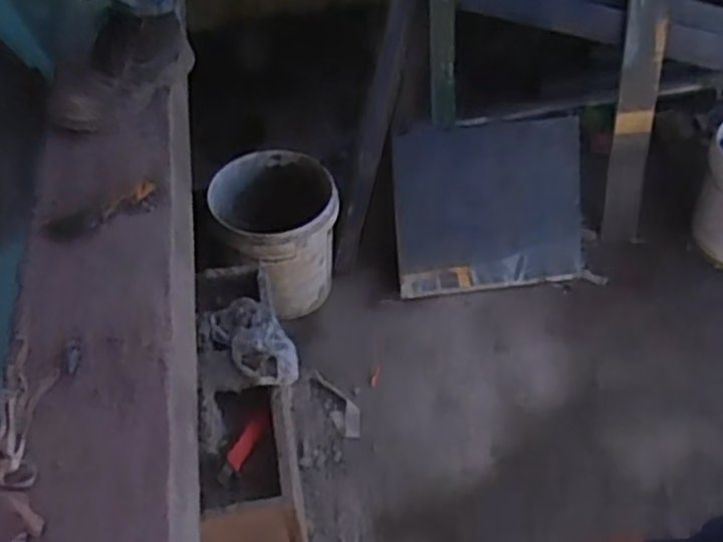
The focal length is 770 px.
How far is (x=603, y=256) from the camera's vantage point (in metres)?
1.998

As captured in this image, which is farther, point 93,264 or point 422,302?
point 422,302

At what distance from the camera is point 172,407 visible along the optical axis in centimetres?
89.6

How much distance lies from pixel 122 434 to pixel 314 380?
920mm

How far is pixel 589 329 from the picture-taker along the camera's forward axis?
1881 mm

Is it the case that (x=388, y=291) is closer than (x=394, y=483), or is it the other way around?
(x=394, y=483)

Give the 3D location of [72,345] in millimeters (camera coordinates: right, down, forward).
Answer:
(-343, 89, 921)

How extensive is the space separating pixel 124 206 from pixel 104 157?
109mm

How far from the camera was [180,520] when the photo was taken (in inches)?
31.48

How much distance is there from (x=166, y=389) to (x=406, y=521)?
82.5cm

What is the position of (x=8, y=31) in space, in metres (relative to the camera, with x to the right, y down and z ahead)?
(-0.674, -0.457, 1.478)

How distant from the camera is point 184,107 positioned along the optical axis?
1380 millimetres

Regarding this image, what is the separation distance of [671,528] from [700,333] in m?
0.615

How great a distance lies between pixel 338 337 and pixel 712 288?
0.983m

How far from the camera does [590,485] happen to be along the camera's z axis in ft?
5.184

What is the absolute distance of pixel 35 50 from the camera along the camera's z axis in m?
1.516

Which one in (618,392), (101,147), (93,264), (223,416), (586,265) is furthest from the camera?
(586,265)

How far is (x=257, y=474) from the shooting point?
1.246 m

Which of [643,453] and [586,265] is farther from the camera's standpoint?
[586,265]

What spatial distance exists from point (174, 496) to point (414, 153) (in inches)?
50.99

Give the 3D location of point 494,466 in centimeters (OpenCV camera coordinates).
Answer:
(28.1, 41.3, 163.7)

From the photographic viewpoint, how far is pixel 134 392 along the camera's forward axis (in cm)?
87.5

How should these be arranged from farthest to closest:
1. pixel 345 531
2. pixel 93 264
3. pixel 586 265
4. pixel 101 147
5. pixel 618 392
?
1. pixel 586 265
2. pixel 618 392
3. pixel 345 531
4. pixel 101 147
5. pixel 93 264
